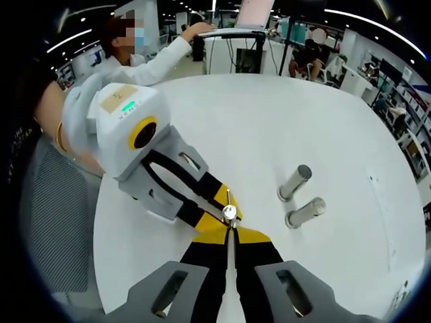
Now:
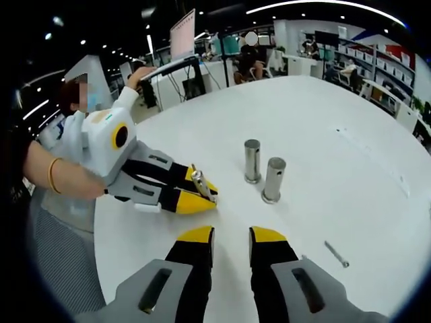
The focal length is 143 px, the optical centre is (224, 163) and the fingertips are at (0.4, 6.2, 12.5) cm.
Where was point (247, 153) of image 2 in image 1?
[295, 176]
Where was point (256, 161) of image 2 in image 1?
[298, 186]
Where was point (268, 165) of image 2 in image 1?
[310, 202]
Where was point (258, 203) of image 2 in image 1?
[280, 223]
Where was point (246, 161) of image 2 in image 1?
[289, 180]
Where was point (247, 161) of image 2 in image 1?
[290, 181]
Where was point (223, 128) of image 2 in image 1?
[271, 124]
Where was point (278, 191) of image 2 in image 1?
[302, 222]
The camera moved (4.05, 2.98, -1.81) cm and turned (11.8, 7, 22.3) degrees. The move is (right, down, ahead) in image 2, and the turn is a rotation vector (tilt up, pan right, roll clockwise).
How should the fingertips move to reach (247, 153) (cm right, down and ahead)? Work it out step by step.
Same point in image 1: (295, 176)
Lens distortion: too large to triangulate
Estimated depth: about 17.1 cm
Right of the camera = (x - centre x) * depth / focal length = (247 - 224) * 17.1 / 143 = 2.8 cm
Down from the camera = (y - centre y) * depth / focal length = (153 - 163) * 17.1 / 143 = -1.2 cm
From the fingertips = (right, down, depth) - fingertips = (2.8, -1.2, 17.1) - (0.4, 6.2, 12.5) = (2.4, -7.4, 4.6) cm
Would closing now pinch that exact spot? no
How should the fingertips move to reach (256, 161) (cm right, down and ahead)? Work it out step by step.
Same point in image 1: (298, 186)
Lens distortion: too large to triangulate
Estimated depth: about 17.5 cm
Right of the camera = (x - centre x) * depth / focal length = (256 - 224) * 17.5 / 143 = 3.9 cm
Down from the camera = (y - centre y) * depth / focal length = (161 - 163) * 17.5 / 143 = -0.2 cm
From the fingertips = (right, down, depth) - fingertips = (3.9, -0.2, 17.5) - (0.4, 6.2, 12.5) = (3.5, -6.4, 5.0) cm
Would closing now pinch that exact spot? no
